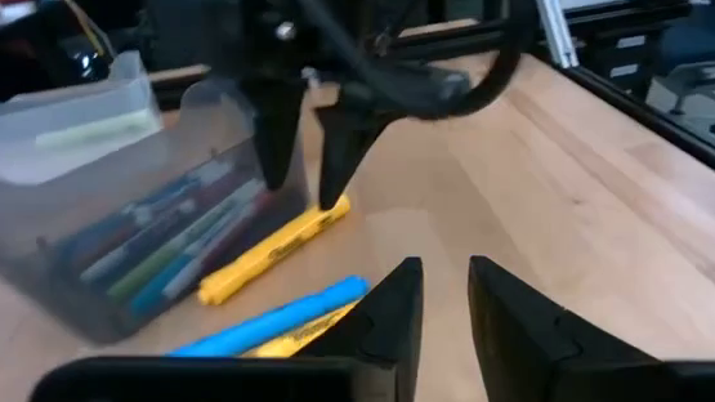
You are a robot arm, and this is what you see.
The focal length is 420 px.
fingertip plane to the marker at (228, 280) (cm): 13.4
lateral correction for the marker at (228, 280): left
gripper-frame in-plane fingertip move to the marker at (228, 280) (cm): left by 12.6 / down by 8.2
